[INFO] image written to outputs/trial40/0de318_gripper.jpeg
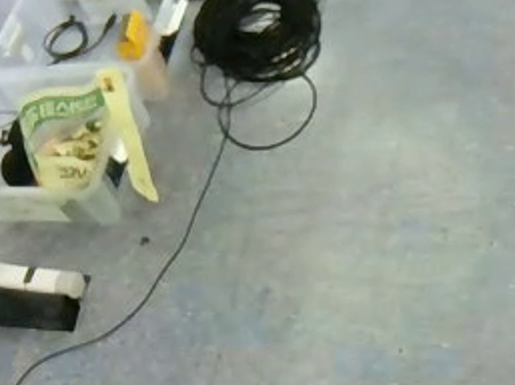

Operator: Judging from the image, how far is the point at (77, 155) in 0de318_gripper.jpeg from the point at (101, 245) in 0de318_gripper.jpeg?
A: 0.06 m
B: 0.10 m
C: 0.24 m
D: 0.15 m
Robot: C: 0.24 m
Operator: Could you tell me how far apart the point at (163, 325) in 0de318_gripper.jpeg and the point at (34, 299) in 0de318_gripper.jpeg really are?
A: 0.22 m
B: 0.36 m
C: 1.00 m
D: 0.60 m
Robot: B: 0.36 m
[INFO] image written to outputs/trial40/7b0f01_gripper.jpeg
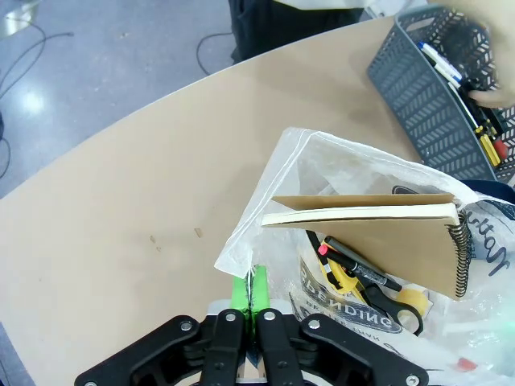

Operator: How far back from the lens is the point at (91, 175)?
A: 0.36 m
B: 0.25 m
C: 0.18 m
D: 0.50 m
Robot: A: 0.36 m
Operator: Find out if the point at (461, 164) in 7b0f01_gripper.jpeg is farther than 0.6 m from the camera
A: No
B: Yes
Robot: A: No
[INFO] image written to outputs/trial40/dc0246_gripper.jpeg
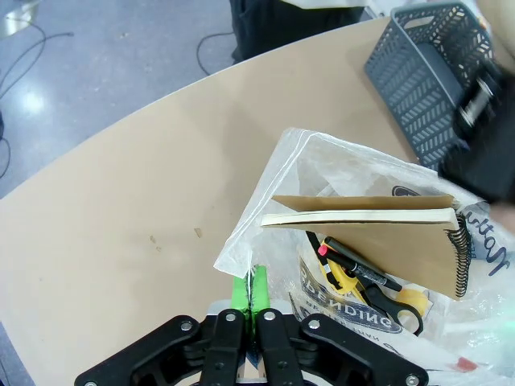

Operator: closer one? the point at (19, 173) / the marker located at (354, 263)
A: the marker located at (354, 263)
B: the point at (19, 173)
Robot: A: the marker located at (354, 263)
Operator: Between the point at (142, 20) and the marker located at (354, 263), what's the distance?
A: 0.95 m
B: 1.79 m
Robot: B: 1.79 m
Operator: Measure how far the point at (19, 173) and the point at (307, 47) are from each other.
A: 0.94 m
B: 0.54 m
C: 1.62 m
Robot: C: 1.62 m
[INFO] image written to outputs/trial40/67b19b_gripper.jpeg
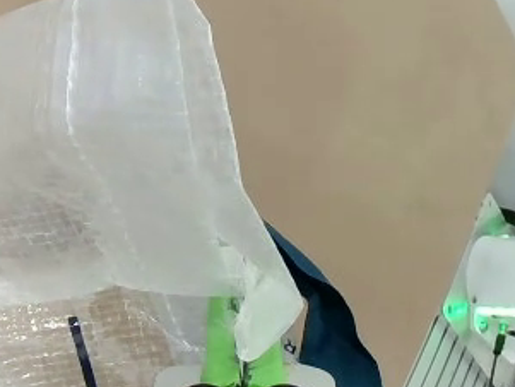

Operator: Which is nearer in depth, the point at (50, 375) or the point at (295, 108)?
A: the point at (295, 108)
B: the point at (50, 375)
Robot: B: the point at (50, 375)
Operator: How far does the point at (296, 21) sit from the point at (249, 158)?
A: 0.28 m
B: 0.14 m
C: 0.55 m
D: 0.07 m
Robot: B: 0.14 m
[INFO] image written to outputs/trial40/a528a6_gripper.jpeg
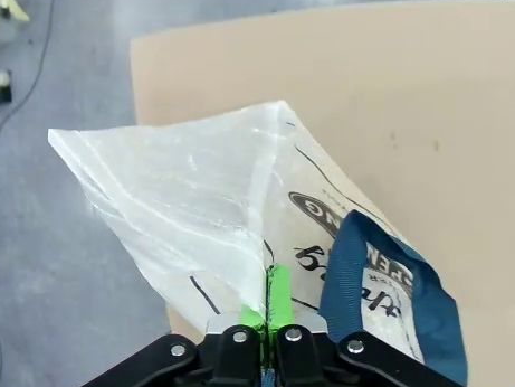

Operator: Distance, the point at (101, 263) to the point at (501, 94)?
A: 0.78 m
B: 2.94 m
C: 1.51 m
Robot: C: 1.51 m
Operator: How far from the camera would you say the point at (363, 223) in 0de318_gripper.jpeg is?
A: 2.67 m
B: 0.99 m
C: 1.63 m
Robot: C: 1.63 m
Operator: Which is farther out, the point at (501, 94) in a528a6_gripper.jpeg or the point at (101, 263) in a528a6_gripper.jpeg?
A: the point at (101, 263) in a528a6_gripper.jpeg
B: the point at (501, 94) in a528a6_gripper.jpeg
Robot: A: the point at (101, 263) in a528a6_gripper.jpeg
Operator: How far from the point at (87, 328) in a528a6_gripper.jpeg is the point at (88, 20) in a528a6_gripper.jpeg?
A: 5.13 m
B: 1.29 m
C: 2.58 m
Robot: B: 1.29 m
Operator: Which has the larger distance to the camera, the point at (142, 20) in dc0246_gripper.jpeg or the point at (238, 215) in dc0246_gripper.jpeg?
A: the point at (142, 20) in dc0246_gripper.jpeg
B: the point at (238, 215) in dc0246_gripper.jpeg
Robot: A: the point at (142, 20) in dc0246_gripper.jpeg
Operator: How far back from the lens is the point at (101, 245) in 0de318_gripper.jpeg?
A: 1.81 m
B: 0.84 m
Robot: A: 1.81 m
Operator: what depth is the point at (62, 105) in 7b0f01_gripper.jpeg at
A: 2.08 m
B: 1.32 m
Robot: B: 1.32 m
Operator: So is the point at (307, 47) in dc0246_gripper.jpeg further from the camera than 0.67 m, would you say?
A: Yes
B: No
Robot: B: No
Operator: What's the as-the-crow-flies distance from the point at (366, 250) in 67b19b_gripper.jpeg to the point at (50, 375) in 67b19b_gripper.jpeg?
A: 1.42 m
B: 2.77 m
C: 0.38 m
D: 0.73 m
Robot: C: 0.38 m
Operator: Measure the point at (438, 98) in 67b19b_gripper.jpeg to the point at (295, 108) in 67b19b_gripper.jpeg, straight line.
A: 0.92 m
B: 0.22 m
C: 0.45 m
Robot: B: 0.22 m
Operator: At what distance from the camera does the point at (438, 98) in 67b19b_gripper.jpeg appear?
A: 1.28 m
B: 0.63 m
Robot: B: 0.63 m
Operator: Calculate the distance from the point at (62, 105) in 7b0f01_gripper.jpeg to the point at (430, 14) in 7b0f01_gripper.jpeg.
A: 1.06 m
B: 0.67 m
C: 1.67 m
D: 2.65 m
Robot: C: 1.67 m
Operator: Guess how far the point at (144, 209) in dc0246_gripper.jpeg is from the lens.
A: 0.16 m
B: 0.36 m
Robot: B: 0.36 m
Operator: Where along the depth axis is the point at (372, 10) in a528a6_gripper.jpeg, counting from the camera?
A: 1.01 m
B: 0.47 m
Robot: B: 0.47 m
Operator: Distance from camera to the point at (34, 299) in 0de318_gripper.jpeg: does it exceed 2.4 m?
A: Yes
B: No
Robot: B: No
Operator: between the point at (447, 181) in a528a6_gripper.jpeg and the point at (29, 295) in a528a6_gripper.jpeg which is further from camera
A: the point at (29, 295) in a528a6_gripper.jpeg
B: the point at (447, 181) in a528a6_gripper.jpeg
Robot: A: the point at (29, 295) in a528a6_gripper.jpeg
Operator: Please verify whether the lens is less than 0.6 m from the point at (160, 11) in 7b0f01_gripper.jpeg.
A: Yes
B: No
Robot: B: No
